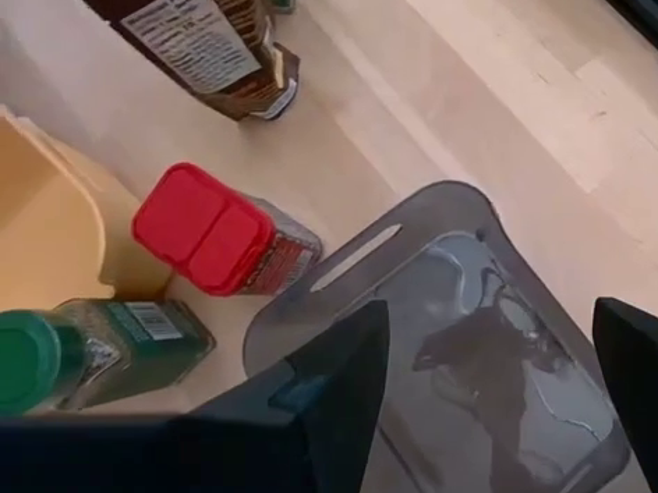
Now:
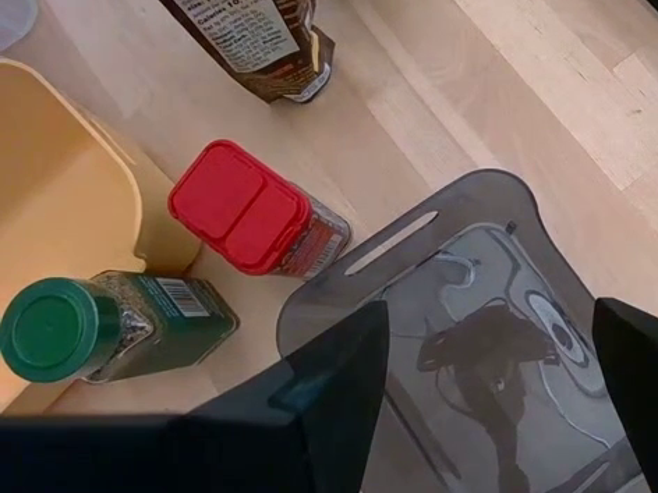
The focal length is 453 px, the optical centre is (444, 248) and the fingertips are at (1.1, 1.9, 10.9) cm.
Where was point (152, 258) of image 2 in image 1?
[122, 283]
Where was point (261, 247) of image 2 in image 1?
[224, 268]
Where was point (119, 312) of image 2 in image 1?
[83, 341]
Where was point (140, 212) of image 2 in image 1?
[103, 239]
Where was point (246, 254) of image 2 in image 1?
[209, 275]
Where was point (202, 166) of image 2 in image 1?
[163, 190]
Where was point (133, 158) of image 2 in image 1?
[99, 184]
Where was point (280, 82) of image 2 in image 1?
[246, 100]
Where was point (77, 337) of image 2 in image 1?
[38, 369]
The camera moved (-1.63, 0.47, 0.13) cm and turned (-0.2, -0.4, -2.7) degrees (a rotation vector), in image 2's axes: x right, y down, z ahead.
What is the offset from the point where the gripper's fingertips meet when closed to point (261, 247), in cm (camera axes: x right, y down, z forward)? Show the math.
Same point in image 1: (224, 268)
Lens distortion: small
With the camera's turn undone = (224, 268) rotated by (0.2, 0.4, 2.7) degrees = (227, 256)
Parallax in x = 227 − 261 = -34 px
Pixels from centre = 227 − 444 = -217 px
Depth = (focal length × move right − pixels from centre × move ahead) ÷ parallax = (453 × (-1.63) − (-217) × 0.13) ÷ (-34) = (-738.39 − (-28.21)) ÷ (-34) = -710.18 ÷ (-34) = 20.9 cm
Right of the camera = (x − centre x) × depth ÷ focal length = (261 − 444) × 20.9 ÷ 453 = -8.4 cm
Down from the camera = (y − centre y) × depth ÷ focal length = (247 − 248) × 20.9 ÷ 453 = 0.0 cm
Offset = (right, down, depth) − fingertips = (-8.4, 0.0, 20.9) − (1.1, 1.9, 10.9) = (-9.5, -1.9, 10.0) cm
Between the fingers? no
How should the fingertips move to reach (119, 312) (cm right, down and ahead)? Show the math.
Same point in image 1: (83, 341)
Lens distortion: small
With the camera's turn undone = (83, 341) rotated by (0.2, 0.4, 2.7) degrees = (84, 322)
Parallax in x = 84 − 119 = -35 px
Pixels from centre = 84 − 444 = -360 px
Depth = (focal length × move right − pixels from centre × move ahead) ÷ parallax = (453 × (-1.63) − (-360) × 0.13) ÷ (-35) = (-738.39 − (-46.8)) ÷ (-35) = -691.59 ÷ (-35) = 19.8 cm
Right of the camera ≈ -14.4 cm
Down from the camera ≈ 2.8 cm
Offset = (right, down, depth) − fingertips = (-14.4, 2.8, 19.8) − (1.1, 1.9, 10.9) = (-15.5, 0.9, 8.9) cm
Between the fingers? no
